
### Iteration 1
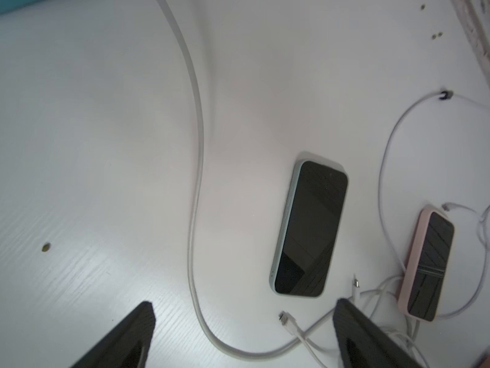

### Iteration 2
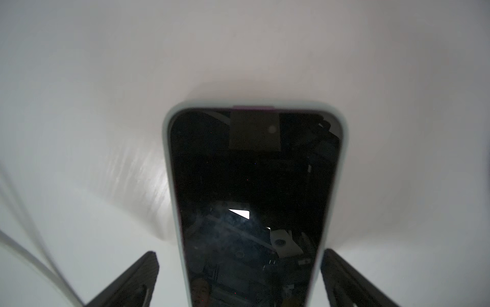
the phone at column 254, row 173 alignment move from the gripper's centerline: Right by 6mm, up by 44mm.
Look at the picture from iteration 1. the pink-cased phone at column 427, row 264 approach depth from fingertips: 166mm.
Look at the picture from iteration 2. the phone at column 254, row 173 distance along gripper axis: 10mm.
